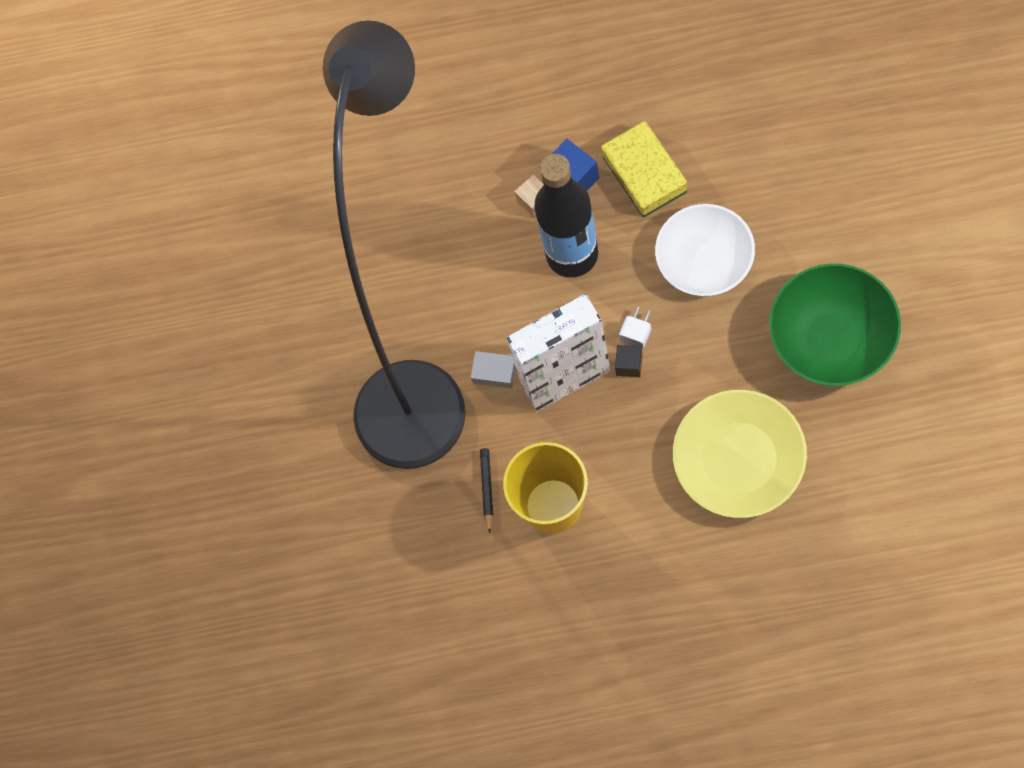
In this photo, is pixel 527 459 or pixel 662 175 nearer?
pixel 527 459

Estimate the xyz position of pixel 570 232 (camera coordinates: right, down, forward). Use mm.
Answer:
(62, -161, 1976)

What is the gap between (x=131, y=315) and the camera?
2.141 meters

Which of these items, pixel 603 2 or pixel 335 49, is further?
pixel 603 2

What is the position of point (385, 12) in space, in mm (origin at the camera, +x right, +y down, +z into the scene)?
(-152, -447, 2229)

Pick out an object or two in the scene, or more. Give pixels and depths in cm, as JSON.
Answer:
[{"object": "bowl", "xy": [835, 324], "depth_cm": 204.2}]

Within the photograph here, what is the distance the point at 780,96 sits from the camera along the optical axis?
2140 millimetres

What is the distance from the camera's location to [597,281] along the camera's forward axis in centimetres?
209.2

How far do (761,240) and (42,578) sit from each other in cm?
88.5

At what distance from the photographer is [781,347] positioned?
201.3 centimetres

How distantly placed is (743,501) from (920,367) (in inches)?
9.71

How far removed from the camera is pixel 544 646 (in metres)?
1.969

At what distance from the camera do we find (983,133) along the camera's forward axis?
6.885ft

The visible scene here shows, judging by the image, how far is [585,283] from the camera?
82.41 inches

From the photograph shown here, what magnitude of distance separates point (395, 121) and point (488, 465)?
44.1 cm

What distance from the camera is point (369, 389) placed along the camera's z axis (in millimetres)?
2062

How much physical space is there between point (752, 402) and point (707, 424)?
2.13 inches

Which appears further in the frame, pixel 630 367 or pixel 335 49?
pixel 630 367
